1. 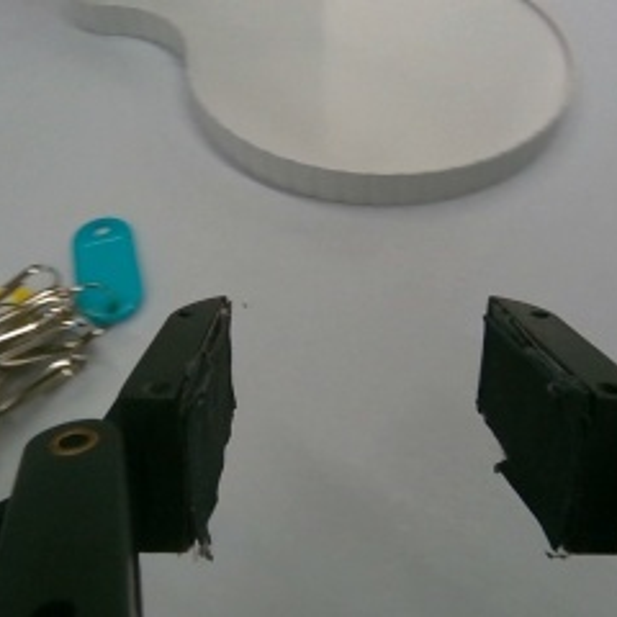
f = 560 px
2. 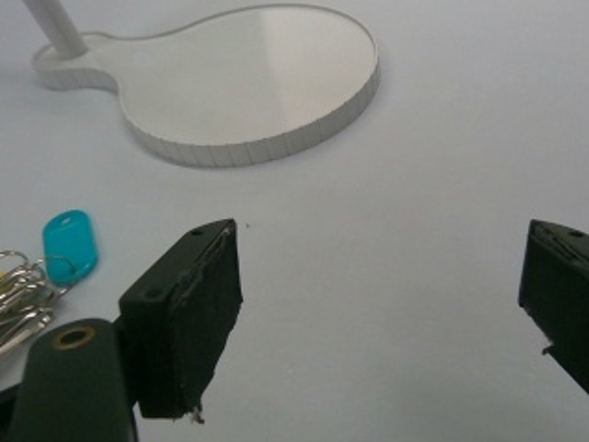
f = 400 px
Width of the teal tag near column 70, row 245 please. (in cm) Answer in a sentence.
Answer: It measures about 2.4 cm.
